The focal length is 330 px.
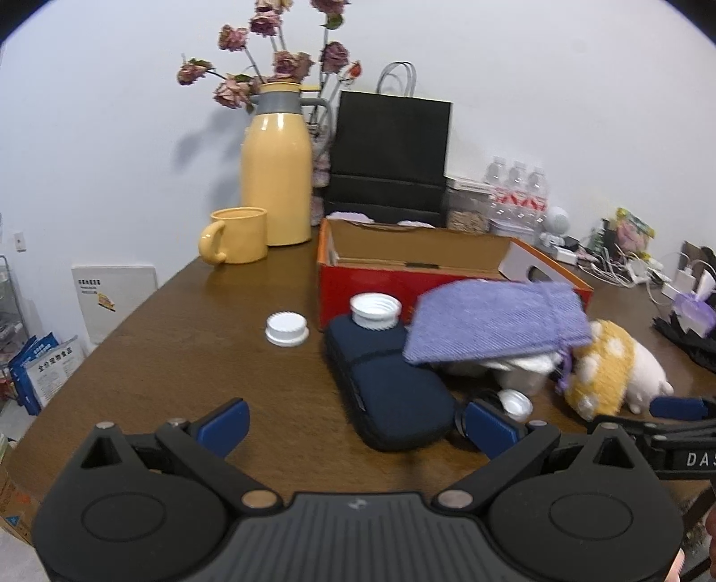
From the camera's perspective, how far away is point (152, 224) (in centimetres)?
83.4

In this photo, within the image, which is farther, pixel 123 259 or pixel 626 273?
pixel 123 259

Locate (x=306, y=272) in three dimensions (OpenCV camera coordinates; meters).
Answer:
(-0.077, -0.076, 0.487)

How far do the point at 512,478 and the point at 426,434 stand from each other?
0.146 m

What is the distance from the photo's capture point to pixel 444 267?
548mm

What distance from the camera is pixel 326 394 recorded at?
0.258m

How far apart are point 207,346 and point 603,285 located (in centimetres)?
77.9

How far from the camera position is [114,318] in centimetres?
97.6

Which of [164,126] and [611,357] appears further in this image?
[164,126]

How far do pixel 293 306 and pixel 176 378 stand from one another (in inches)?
6.65

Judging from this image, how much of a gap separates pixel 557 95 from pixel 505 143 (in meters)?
0.244

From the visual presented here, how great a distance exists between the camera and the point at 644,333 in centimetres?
41.3

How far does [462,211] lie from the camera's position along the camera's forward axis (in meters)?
0.712

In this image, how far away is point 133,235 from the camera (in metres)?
0.848

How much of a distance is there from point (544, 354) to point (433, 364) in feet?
0.282

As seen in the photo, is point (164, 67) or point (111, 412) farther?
point (164, 67)

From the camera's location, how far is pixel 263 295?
0.410 m

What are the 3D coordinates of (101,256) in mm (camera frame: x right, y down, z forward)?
(-883, -229, 875)

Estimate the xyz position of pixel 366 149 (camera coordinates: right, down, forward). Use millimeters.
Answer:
(17, -381, 662)

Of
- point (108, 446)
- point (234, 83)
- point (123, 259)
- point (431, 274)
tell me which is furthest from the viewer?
point (123, 259)

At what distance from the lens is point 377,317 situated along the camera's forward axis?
0.272 m

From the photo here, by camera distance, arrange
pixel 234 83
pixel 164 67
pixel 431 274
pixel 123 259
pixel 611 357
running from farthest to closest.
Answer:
pixel 123 259 → pixel 164 67 → pixel 234 83 → pixel 431 274 → pixel 611 357

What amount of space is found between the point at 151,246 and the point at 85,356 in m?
0.687
